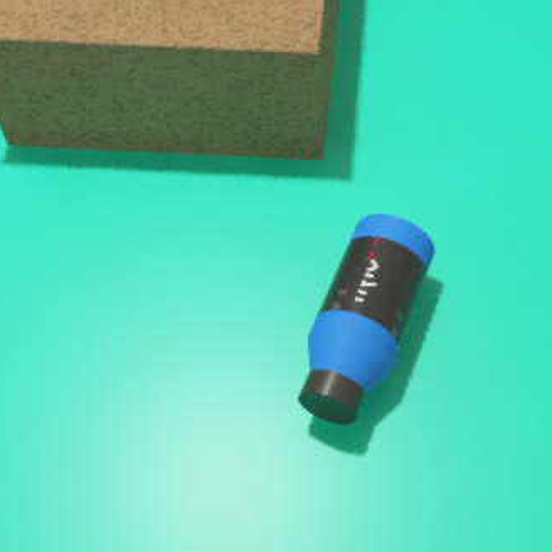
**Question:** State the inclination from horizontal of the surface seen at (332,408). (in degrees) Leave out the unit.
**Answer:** 89

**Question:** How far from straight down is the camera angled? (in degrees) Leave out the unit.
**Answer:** 33

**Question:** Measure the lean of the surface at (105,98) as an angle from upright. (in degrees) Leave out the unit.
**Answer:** 0

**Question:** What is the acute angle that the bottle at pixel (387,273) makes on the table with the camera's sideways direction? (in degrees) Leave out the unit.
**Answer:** 68

